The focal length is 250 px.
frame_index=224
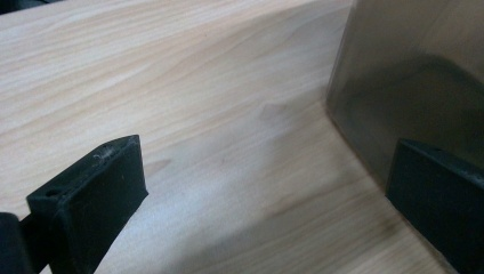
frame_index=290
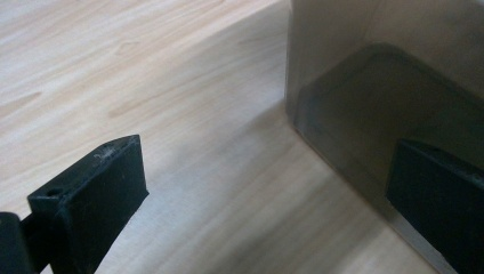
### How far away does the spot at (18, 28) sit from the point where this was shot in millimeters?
227 mm.

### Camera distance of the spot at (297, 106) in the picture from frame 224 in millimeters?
172 mm.

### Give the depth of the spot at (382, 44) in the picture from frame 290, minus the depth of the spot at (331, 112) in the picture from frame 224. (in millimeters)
-87 mm.

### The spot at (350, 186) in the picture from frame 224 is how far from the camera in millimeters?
143 mm.

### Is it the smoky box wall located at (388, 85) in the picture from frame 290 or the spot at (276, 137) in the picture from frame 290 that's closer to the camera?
The smoky box wall located at (388, 85) in the picture from frame 290.

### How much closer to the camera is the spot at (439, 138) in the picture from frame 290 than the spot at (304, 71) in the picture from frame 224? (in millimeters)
110 mm.

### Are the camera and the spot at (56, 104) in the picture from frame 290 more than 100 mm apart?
Yes.

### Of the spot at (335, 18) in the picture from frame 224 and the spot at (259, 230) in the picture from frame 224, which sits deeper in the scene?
The spot at (335, 18) in the picture from frame 224.

